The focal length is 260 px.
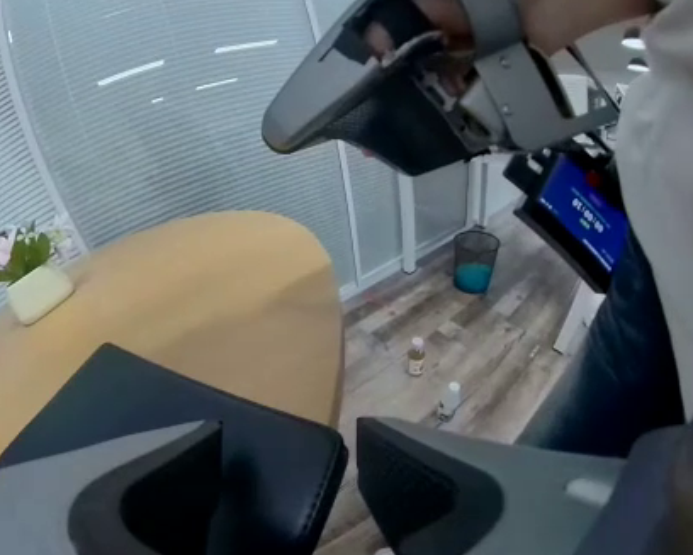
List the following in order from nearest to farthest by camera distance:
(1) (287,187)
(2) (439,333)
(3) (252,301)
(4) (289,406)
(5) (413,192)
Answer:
(4) (289,406) → (3) (252,301) → (1) (287,187) → (2) (439,333) → (5) (413,192)

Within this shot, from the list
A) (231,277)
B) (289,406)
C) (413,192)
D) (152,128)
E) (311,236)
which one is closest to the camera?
(289,406)

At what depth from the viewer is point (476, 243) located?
1.531 m

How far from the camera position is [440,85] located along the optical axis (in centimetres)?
13.5

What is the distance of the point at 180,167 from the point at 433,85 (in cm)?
91.5

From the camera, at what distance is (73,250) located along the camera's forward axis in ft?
1.863

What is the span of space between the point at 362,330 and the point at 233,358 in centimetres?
117.0

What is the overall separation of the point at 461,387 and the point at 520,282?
3.002ft

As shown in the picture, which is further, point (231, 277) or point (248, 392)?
point (231, 277)

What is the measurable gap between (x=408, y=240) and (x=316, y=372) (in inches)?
58.69

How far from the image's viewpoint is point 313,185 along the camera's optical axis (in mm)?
1112

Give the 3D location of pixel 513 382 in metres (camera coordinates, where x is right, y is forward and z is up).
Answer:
(0.721, 0.977, -0.424)

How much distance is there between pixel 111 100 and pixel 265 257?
2.845 ft

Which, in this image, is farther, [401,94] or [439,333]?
[439,333]

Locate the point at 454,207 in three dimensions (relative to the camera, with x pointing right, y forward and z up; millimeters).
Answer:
(797, 1860, 509)

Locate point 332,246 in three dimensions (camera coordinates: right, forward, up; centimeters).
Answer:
(-7.0, 129.6, 15.5)

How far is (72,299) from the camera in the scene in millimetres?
282

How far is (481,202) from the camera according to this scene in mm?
1958

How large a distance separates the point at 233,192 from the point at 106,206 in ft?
1.534

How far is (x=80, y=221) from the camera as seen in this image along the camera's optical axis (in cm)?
57.0

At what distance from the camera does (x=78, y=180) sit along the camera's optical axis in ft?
1.741

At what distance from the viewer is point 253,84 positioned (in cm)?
79.8

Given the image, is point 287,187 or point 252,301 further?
point 287,187
